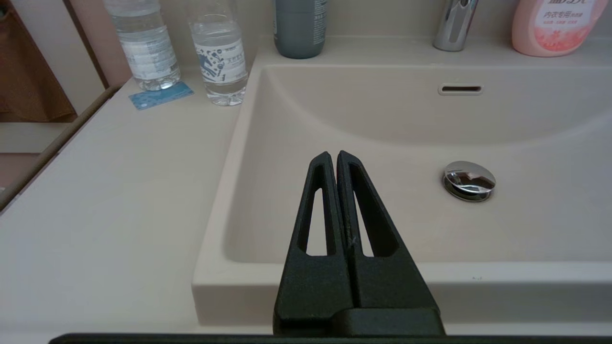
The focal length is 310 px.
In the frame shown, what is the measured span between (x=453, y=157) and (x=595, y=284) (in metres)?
0.302

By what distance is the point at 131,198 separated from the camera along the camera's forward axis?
322mm

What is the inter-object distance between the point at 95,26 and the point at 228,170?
1.507ft

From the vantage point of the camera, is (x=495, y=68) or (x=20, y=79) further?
(x=20, y=79)

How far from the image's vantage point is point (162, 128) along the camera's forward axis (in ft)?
1.346

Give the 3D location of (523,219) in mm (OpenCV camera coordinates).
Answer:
(271, 55, 378)

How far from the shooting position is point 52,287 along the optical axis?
25.1 centimetres

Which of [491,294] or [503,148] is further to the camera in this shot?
[503,148]

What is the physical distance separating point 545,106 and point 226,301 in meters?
0.520

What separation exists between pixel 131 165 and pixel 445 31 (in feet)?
1.561

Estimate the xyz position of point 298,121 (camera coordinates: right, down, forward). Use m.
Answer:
(-0.012, -0.081, 0.458)

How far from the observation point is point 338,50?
476 mm

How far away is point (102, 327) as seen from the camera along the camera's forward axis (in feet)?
0.746

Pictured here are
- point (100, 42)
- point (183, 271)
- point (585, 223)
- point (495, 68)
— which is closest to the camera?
point (183, 271)

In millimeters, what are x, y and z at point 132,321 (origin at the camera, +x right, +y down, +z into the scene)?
(-132, 112, 231)

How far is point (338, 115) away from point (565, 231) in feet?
1.057

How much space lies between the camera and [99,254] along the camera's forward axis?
0.273 meters

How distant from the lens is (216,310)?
203mm

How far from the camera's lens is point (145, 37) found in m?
0.429

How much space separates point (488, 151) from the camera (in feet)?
1.539

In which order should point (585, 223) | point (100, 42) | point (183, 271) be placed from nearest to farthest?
point (183, 271) < point (585, 223) < point (100, 42)

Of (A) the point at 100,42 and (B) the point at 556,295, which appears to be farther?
(A) the point at 100,42

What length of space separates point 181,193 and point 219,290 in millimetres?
164
